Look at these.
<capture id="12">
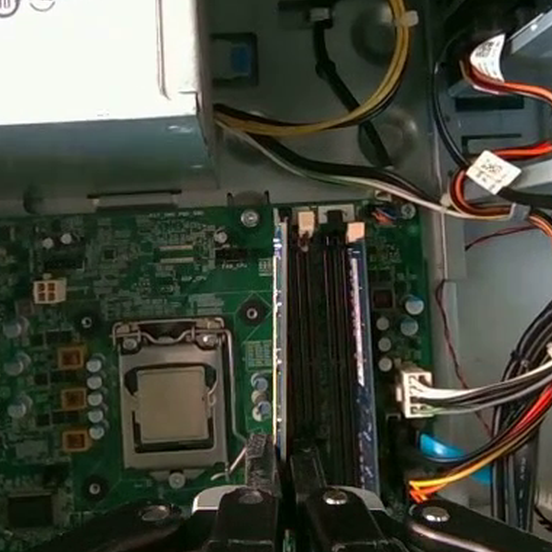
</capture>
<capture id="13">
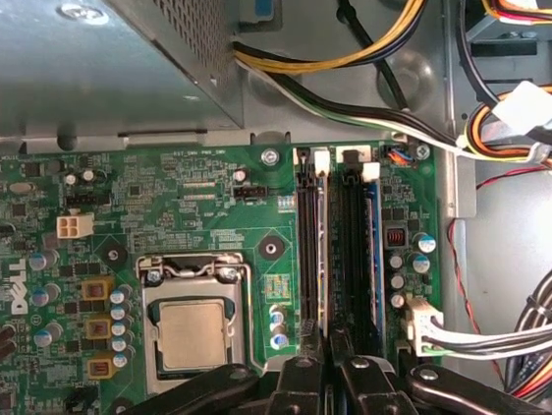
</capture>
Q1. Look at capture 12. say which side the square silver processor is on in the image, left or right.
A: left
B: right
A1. A

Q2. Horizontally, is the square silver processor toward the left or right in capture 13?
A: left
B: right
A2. A

